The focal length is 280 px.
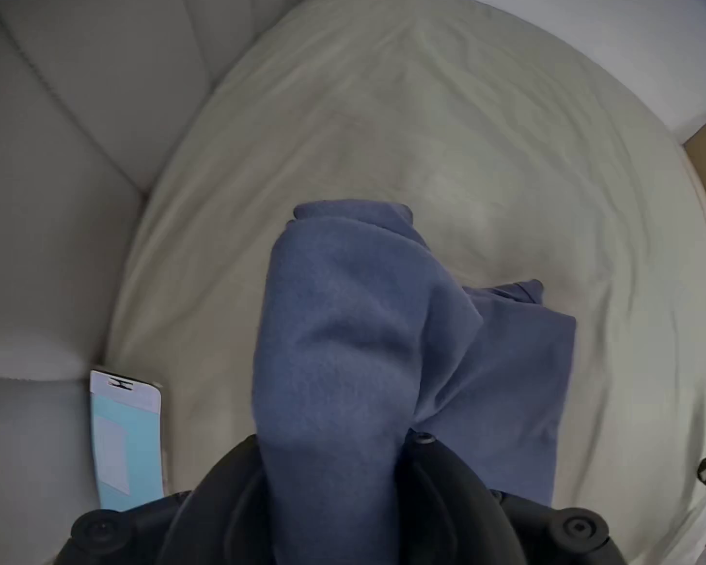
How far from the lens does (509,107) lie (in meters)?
0.234

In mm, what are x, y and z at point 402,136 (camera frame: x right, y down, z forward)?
(42, -123, 211)

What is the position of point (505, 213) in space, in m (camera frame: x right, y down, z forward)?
(0.117, -0.055, 0.190)

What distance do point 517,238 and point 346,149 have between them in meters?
0.148

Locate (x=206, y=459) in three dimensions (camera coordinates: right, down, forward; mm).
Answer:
(-94, 111, 135)

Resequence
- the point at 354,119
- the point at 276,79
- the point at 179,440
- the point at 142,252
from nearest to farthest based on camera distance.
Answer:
the point at 179,440 → the point at 142,252 → the point at 354,119 → the point at 276,79

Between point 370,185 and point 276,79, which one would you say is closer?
point 370,185

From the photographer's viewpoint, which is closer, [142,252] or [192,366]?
[192,366]

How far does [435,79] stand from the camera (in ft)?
0.792

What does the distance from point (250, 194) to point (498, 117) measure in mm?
249

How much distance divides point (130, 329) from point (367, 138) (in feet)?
0.784

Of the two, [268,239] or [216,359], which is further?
[268,239]

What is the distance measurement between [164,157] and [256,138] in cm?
8.6

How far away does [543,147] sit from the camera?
218 millimetres

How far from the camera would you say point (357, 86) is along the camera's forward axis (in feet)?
0.764

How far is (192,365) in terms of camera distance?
0.154 meters

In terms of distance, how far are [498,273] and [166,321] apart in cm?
23.4

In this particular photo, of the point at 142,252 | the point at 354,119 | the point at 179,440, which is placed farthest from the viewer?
the point at 354,119

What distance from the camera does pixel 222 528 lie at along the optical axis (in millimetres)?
40

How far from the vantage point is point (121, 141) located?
0.142 meters

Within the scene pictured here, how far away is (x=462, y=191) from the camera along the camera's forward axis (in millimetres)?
195

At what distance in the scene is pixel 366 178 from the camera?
196 millimetres

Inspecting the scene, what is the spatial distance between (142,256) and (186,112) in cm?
14.8
